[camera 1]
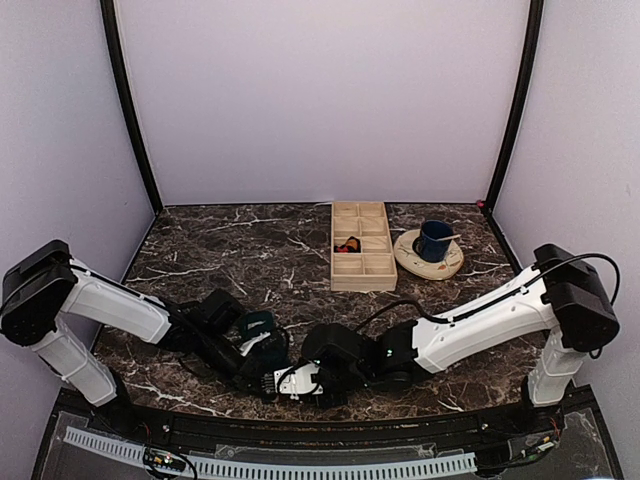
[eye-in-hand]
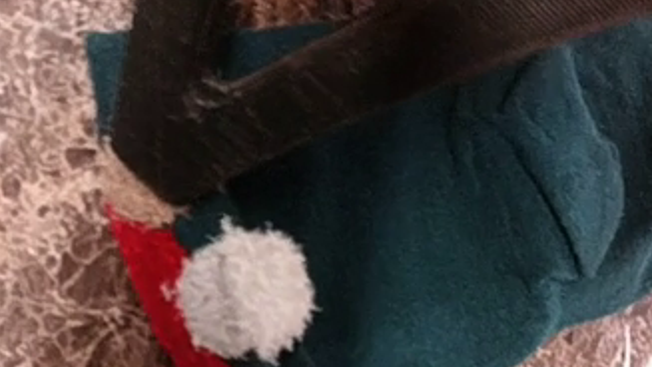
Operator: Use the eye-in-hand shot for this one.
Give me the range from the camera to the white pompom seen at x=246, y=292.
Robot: The distance from the camera to the white pompom seen at x=246, y=292 comes out to 4.0 inches.
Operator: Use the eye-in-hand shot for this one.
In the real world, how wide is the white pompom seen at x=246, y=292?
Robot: To fit around the white pompom seen at x=246, y=292, the fingers should spread 0.9 inches.
